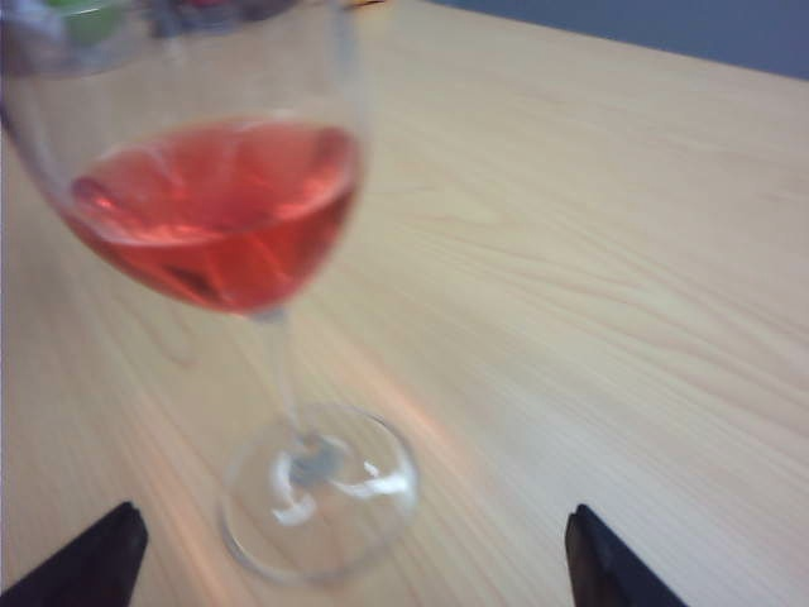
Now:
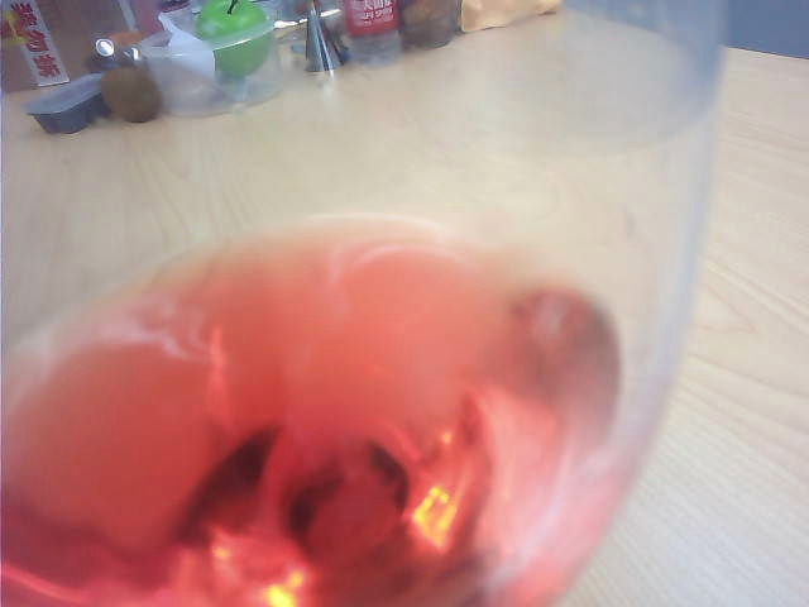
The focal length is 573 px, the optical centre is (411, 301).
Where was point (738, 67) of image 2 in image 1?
[532, 38]
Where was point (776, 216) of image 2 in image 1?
[542, 149]
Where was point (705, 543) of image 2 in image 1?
[476, 337]
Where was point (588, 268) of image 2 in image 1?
[413, 193]
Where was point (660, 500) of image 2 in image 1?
[451, 321]
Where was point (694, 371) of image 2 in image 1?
[478, 249]
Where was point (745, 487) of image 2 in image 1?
[501, 307]
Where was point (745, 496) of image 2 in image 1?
[501, 312]
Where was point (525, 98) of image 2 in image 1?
[363, 63]
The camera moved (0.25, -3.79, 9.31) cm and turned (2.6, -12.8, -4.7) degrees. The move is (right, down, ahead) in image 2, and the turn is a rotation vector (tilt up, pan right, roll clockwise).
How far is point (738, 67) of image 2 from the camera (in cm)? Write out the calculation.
In image 1: (532, 38)
Lens distortion: small
With the camera's turn undone = (532, 38) rotated by (-2.6, 12.8, 4.7) degrees = (693, 66)
Shift in x = 693 - 738 = -45 px
Pixels from centre = 693 - 411 = 282 px
Depth = (focal length · move right - pixels from centre · move ahead) / shift = (573 · 0.25 - 282 · 9.31) / (-45) = (143.25 - 2625.42) / (-45) = -2482.17 / (-45) = 55.2 cm
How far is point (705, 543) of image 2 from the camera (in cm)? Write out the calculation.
In image 1: (476, 337)
Lens distortion: small
With the camera's turn undone = (476, 337) rotated by (-2.6, 12.8, 4.7) degrees = (607, 377)
Shift in y = 377 - 543 = -166 px
Pixels from centre = 377 - 301 = 76 px
Depth = (focal length · move down - pixels from centre · move ahead) / shift = (573 · (-3.79) - 76 · 9.31) / (-166) = (-2171.67 - 707.56) / (-166) = -2879.23 / (-166) = 17.3 cm
